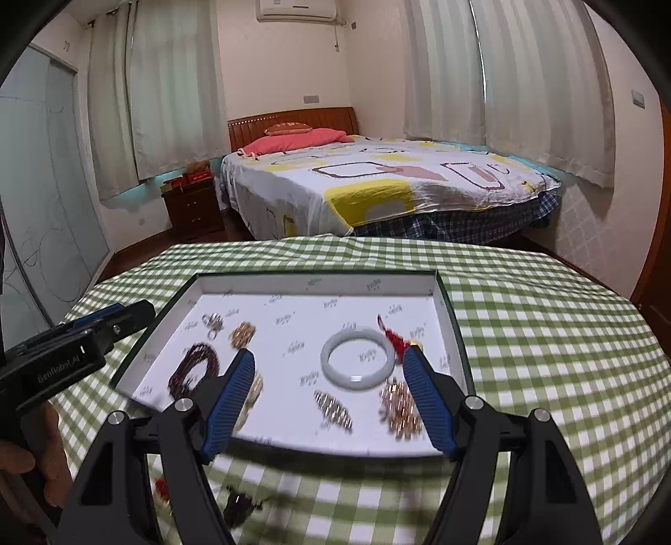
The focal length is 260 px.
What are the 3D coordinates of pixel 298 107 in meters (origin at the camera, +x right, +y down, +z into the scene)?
(-0.293, -1.856, 2.157)

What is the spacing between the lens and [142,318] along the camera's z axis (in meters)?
0.139

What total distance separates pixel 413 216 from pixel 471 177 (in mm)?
416

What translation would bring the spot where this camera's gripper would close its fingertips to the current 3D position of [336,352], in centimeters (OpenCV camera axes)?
(0.8, 2.7, 11.7)

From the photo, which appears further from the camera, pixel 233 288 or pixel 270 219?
pixel 270 219

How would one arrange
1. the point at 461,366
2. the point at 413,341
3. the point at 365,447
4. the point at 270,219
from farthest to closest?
the point at 270,219 > the point at 413,341 > the point at 461,366 > the point at 365,447

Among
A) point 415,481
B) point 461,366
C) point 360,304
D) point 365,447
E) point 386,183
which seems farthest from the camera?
point 386,183

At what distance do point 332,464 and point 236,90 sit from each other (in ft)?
8.916

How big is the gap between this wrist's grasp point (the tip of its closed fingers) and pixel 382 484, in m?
0.109

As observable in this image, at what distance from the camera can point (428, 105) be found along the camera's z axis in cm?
150.2

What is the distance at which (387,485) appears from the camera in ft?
0.449

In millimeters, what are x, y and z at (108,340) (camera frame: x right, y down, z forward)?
(-131, 32, 110)

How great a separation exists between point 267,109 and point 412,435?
2.724 meters

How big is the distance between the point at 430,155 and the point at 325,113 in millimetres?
1806

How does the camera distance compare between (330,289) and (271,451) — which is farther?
(330,289)

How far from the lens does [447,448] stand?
2.38 inches

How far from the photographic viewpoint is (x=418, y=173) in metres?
0.649

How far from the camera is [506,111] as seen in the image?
970 millimetres

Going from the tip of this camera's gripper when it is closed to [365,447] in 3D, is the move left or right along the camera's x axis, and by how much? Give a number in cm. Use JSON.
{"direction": "right", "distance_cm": 2.7}

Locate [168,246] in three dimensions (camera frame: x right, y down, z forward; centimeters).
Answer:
(-135.7, -35.4, 188.3)

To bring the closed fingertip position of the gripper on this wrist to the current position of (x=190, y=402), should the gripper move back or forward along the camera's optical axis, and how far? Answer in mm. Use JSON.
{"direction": "back", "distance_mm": 58}

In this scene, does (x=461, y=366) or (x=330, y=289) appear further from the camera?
(x=330, y=289)

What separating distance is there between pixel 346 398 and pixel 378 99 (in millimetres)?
2680

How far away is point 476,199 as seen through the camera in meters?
0.666

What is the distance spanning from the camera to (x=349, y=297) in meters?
0.313

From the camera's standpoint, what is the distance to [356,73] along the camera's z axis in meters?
2.030

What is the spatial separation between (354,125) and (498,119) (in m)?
1.749
